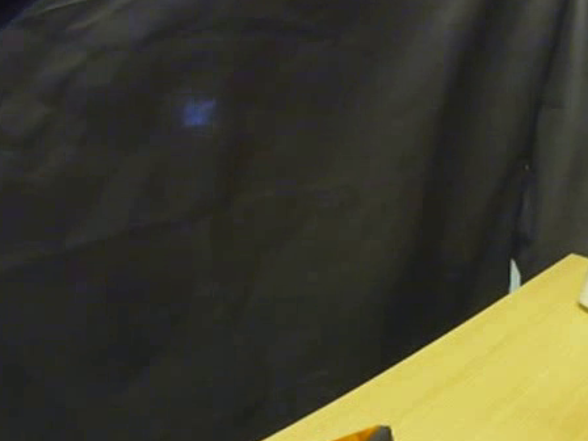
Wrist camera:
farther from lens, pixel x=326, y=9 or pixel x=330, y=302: Pixel x=330, y=302
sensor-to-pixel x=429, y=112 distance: 58.7 centimeters
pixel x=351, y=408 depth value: 38.5 centimeters
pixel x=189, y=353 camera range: 53.3 centimeters
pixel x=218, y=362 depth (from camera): 55.4 centimeters
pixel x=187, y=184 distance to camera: 48.6 centimeters
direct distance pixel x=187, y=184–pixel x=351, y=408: 33.0 centimeters
